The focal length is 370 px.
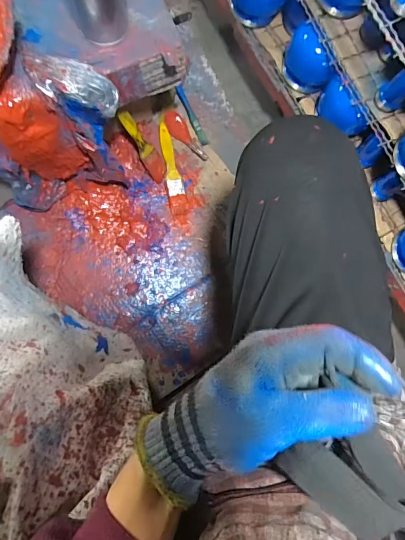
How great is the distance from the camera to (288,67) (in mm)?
629

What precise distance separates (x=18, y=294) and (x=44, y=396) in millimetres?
132

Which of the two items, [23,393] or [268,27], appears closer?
[23,393]

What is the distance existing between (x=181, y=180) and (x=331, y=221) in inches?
17.41

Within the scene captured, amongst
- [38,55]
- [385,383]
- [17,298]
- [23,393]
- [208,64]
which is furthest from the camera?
[208,64]

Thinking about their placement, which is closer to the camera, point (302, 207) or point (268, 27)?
point (302, 207)

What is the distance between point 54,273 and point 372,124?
1.914 feet

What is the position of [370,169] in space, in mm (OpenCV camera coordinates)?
(295, -176, 656)

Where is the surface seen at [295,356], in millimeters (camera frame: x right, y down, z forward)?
(54, 50, 217)

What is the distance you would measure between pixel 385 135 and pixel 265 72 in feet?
0.782

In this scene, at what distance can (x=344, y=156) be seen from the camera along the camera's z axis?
0.331m

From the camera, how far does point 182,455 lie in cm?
22.1

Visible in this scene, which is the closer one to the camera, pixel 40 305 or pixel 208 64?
pixel 40 305

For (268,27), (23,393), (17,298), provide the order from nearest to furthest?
(23,393) < (17,298) < (268,27)

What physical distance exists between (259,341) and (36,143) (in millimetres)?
439

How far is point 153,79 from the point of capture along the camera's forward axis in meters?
0.533

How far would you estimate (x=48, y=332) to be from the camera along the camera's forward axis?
38.8cm

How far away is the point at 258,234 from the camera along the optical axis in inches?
14.09

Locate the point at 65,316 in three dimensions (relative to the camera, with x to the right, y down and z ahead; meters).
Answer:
(-0.169, 0.056, 0.459)

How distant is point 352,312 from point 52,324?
30.6 centimetres

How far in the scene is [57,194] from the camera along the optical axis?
2.168 ft

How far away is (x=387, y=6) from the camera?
443mm

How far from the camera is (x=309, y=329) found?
22.2 centimetres
